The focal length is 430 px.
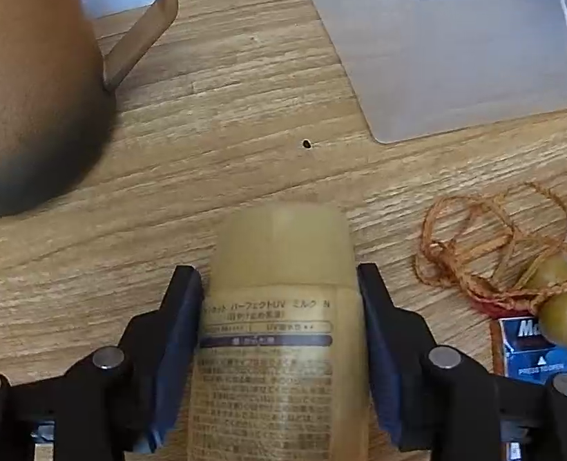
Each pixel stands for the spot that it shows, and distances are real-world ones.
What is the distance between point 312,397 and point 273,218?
46mm

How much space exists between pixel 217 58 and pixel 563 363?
18.2 cm

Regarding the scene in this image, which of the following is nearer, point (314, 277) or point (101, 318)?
point (314, 277)

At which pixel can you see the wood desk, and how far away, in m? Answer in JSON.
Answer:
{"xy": [210, 111], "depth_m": 0.163}

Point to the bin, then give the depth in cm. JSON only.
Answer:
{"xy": [486, 56], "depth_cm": 11.7}

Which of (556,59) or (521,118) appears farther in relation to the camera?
(521,118)

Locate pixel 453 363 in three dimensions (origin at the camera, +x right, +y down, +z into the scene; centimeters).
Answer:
(3.4, 2.8, 7.7)

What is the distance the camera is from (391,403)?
0.078m

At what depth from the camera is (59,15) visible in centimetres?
10.0

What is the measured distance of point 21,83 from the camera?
0.325ft

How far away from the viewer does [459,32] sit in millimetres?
104

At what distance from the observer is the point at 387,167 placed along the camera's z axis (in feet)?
0.494

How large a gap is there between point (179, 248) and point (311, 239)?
0.052 m

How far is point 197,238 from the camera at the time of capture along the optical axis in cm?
13.9

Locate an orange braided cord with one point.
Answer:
(486, 249)

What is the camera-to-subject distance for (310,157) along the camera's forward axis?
15.3 centimetres

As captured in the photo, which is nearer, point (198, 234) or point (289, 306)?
point (289, 306)

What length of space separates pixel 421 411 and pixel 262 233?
5.8 cm

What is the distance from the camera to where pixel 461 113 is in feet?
0.479

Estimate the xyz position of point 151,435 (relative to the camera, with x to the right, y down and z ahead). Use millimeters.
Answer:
(-24, 39, 70)
